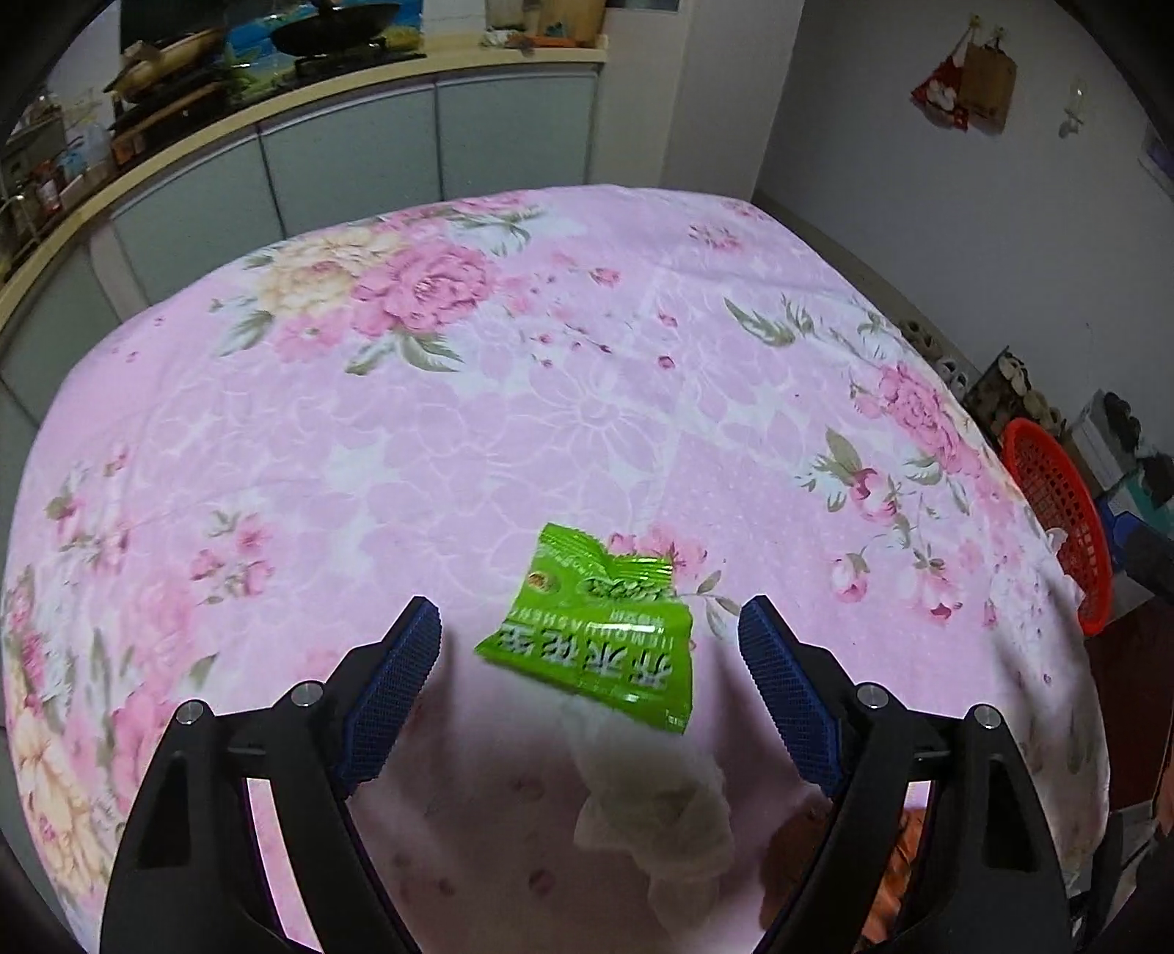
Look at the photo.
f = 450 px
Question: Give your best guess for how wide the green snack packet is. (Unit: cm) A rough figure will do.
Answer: 5

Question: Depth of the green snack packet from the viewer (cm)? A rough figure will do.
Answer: 11

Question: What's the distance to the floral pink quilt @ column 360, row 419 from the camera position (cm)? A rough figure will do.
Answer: 17

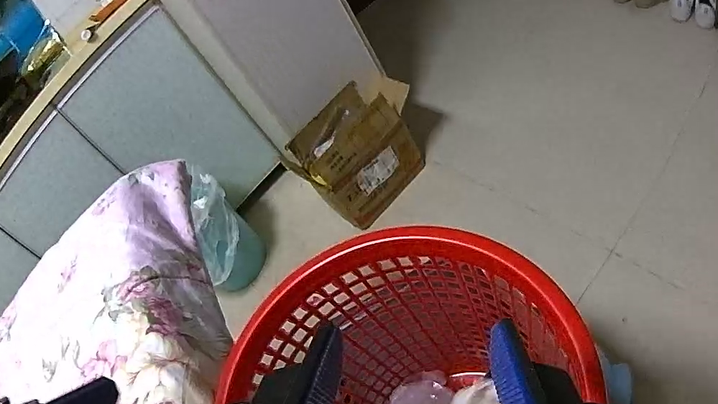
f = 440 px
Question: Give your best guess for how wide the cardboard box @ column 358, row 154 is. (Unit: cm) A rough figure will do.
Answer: 30

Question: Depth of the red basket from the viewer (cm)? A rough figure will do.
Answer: 28

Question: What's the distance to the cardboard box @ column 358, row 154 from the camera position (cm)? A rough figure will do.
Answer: 105

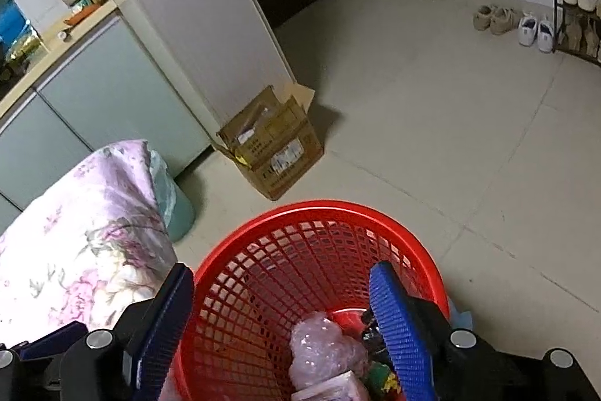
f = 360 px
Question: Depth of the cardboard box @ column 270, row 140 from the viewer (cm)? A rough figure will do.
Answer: 111

